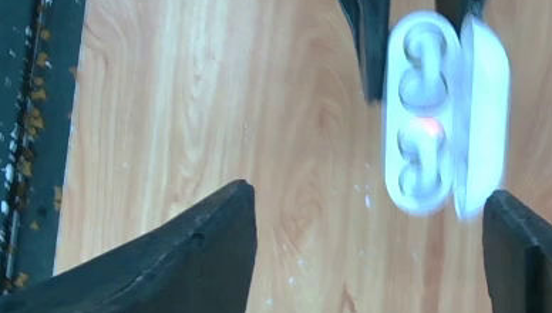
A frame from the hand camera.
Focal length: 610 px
1. Depth ordering question: the spot at (10, 309) in front of the spot at (191, 188) relative to the camera?
A. No B. Yes
B
2. How distant is the spot at (507, 160) from the spot at (350, 195)?
A. 8 cm B. 5 cm C. 13 cm
C
3. For this image, determine the depth of the spot at (525, 228).
A. 10 cm B. 22 cm
A
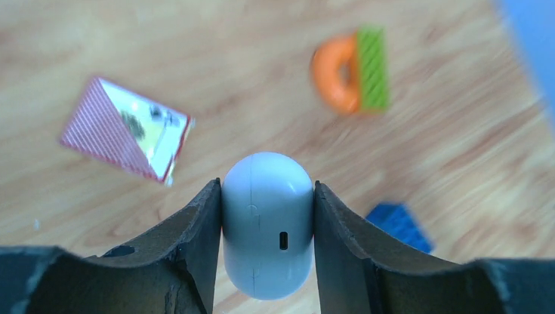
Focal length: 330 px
4. Depth ordering question: the spot at (279, 274) in front of the spot at (467, 219) relative to the camera?
A. No B. Yes
B
5. How distant is the spot at (186, 43) from the spot at (279, 274)?
A. 27 cm B. 13 cm C. 58 cm
A
6. For this image, determine the depth of the spot at (118, 120).
A. 50 cm B. 90 cm C. 28 cm D. 15 cm
C
